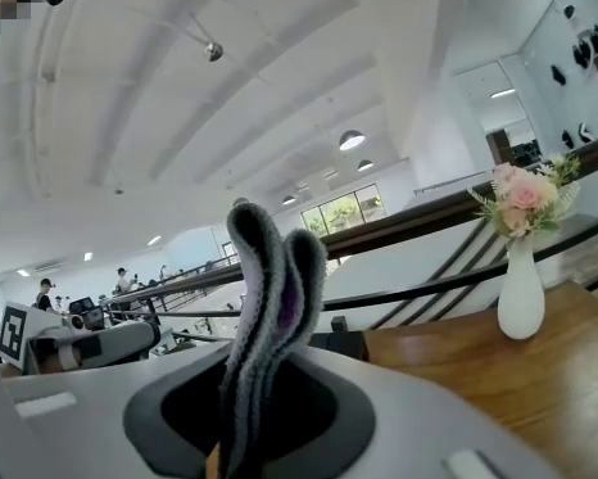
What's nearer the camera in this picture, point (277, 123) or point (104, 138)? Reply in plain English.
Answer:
Point (104, 138) is in front.
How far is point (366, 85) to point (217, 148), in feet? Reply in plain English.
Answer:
Somewhere around 14.5 feet.
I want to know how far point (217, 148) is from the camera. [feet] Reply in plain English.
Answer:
It's roughly 17.2 feet from the lens.
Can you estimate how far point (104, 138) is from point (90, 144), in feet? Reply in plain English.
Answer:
1.2 feet
